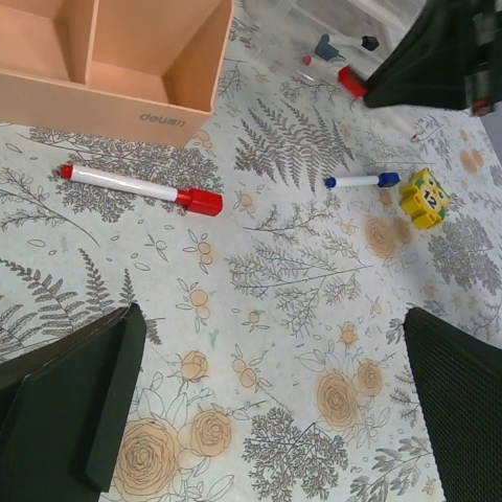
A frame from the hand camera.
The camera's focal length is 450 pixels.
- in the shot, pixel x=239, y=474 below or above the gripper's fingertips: below
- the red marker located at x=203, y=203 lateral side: left
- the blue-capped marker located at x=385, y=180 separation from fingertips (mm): 346
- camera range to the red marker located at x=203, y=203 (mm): 309
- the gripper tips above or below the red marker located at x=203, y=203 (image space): below
